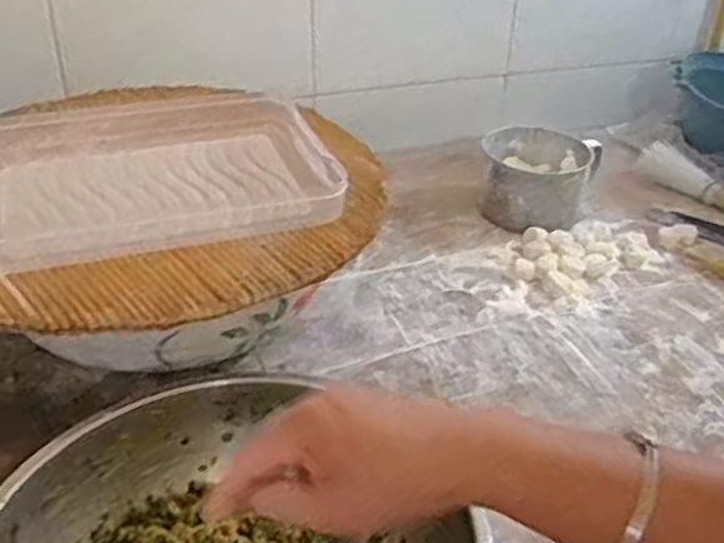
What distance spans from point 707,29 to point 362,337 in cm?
89.1

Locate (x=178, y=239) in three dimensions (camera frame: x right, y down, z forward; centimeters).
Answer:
(-15.0, -2.8, 67.7)

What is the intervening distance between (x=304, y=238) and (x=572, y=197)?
388 mm

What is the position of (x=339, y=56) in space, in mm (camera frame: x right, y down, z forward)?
(-36, -361, 1318)

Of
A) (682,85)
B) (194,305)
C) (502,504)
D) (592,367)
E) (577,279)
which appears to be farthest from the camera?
(682,85)

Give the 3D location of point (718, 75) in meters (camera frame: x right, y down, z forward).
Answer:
(0.545, -0.299, 1.139)

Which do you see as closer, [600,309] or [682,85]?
[600,309]

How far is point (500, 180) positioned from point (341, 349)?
11.93 inches

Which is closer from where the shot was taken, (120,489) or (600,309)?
(120,489)

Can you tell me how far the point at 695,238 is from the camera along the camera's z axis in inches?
37.25

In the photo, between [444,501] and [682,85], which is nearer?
[444,501]

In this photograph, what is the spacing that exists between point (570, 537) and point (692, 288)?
0.584m

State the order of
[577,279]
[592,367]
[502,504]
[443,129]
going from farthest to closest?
1. [443,129]
2. [577,279]
3. [592,367]
4. [502,504]

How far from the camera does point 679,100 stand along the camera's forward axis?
1165mm

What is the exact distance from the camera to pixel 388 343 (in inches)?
31.75

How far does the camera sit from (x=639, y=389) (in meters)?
0.755

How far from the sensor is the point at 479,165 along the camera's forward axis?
1.057 meters

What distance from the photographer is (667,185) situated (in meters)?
1.059

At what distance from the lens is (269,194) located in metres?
0.742

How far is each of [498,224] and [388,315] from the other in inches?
8.83

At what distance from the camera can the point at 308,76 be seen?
3.768ft

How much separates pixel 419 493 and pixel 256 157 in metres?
0.480

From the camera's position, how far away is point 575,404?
742mm
